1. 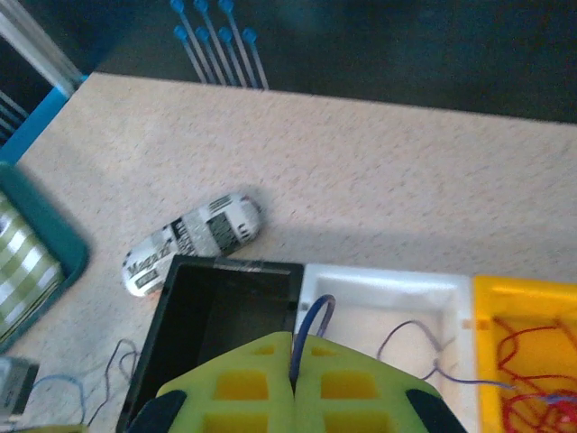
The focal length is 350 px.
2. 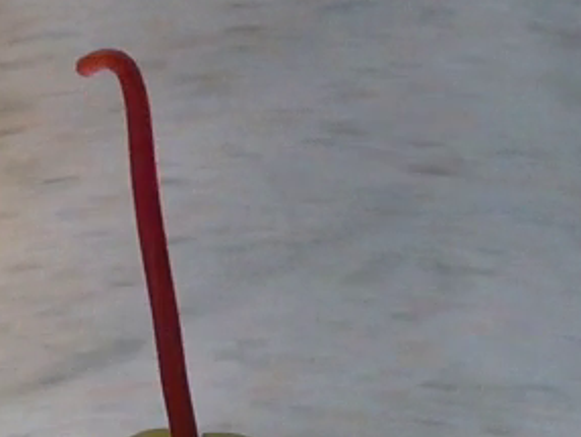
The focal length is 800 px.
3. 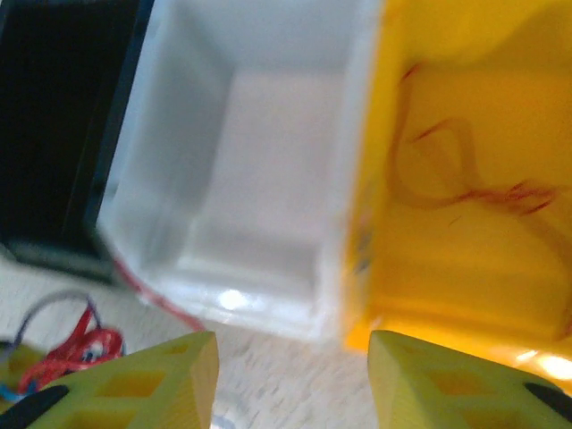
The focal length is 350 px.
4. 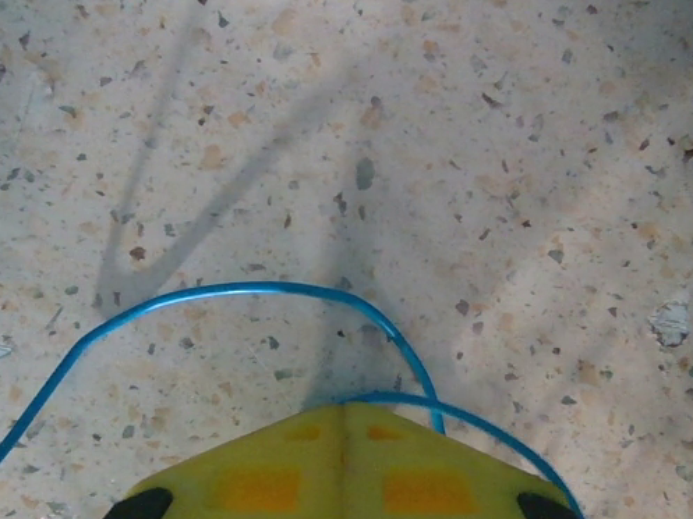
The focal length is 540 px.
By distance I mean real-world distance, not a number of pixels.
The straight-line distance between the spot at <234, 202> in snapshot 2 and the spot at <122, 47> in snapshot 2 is 40 mm.
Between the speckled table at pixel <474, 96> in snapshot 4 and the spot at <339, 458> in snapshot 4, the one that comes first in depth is the spot at <339, 458> in snapshot 4.
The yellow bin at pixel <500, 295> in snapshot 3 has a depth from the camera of 180 mm.
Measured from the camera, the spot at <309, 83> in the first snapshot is 464 mm away.
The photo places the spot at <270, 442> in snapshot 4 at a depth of 77 mm.
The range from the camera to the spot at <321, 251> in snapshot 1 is 369 mm.
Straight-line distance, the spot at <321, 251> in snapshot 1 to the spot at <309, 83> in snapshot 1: 233 mm.
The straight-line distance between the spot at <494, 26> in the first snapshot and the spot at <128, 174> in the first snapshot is 461 mm.
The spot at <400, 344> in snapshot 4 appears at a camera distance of 97 mm.
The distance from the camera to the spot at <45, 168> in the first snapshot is 542 mm.
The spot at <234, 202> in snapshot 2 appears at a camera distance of 157 mm.
